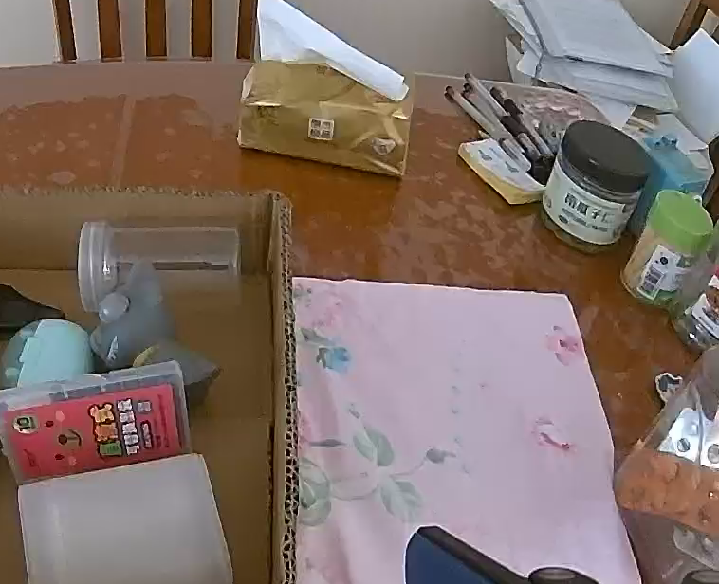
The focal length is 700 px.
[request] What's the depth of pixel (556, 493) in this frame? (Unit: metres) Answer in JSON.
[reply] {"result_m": 0.375}
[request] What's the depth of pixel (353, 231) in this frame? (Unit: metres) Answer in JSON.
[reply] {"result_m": 0.500}
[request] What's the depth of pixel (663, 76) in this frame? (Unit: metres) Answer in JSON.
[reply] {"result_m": 1.098}
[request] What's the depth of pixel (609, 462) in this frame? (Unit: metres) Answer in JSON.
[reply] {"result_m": 0.395}
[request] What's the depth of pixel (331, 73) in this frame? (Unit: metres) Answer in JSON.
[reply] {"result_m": 0.531}
